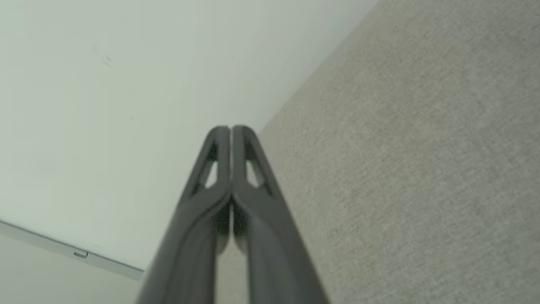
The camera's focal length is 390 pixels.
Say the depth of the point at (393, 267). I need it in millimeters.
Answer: ~245 millimetres
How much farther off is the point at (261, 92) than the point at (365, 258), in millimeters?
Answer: ~452 millimetres
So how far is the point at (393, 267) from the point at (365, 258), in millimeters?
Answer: ~25 millimetres
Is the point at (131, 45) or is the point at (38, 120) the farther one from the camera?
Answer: The point at (38, 120)
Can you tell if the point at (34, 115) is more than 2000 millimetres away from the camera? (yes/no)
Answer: No
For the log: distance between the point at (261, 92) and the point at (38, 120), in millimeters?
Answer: ~476 millimetres
